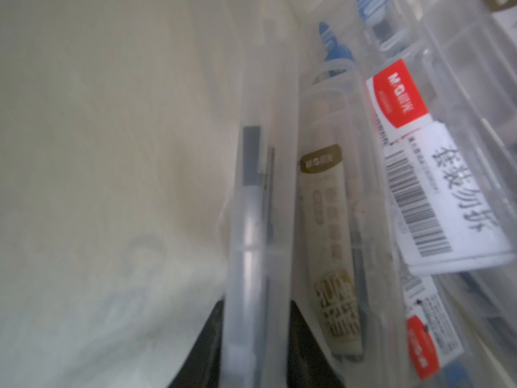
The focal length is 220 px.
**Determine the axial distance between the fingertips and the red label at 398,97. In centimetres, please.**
Around 2.4 cm.

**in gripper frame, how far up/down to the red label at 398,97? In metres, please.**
Up: 0.080 m.

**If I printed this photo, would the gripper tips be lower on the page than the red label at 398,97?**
Yes.

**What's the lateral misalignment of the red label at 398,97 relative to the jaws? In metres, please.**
Right: 0.056 m.

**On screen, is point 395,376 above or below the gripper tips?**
Below.

